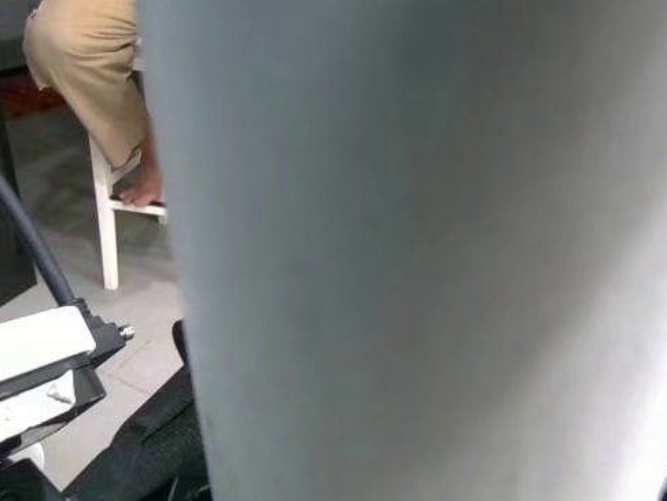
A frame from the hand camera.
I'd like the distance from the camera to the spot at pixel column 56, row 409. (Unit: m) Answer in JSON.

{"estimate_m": 0.146}

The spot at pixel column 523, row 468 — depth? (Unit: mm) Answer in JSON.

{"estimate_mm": 54}

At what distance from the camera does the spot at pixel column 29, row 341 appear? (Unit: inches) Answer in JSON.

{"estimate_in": 5.7}

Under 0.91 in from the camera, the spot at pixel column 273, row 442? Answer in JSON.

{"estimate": false}

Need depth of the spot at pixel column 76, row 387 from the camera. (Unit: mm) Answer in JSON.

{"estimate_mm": 149}

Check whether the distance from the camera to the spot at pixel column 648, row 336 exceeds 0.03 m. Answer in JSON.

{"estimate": true}

